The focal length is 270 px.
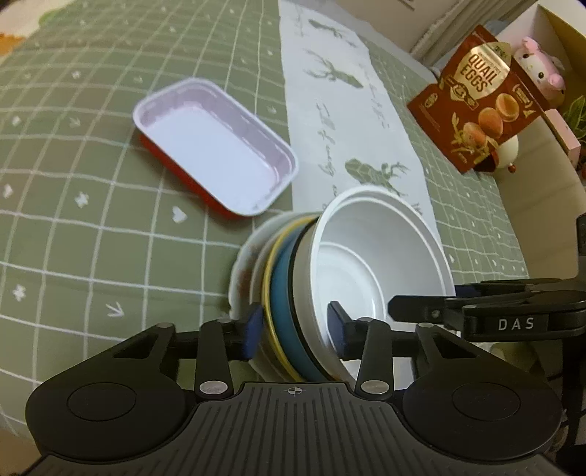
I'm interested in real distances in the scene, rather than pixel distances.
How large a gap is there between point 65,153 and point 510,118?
34.70 inches

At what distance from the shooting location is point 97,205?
20.3cm

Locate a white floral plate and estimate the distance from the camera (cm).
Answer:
[240,271], 21.7 cm

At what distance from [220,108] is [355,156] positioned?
21.9 centimetres

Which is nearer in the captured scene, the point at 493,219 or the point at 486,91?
the point at 486,91

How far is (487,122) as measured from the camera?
52.9 centimetres

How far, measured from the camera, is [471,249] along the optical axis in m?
0.492

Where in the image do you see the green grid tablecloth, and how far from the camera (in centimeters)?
(73,205), 19.1 centimeters

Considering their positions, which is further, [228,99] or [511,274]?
[511,274]

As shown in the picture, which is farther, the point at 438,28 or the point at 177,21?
the point at 438,28

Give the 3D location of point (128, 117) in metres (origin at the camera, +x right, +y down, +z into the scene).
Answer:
(-0.190, -0.143, 0.249)

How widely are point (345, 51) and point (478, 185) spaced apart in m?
0.549

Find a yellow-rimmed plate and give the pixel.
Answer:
(266, 282)

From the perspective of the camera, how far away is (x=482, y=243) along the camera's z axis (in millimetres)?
535

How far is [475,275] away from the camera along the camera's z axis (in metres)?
0.461

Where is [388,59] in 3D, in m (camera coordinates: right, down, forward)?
(0.335, -0.644, 0.769)

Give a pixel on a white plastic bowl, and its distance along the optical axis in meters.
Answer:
(381, 264), 0.201 meters

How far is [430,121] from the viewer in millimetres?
613

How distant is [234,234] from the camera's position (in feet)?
0.861

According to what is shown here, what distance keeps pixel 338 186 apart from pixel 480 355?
320 millimetres

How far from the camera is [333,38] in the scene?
614mm

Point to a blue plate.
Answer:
(284, 293)
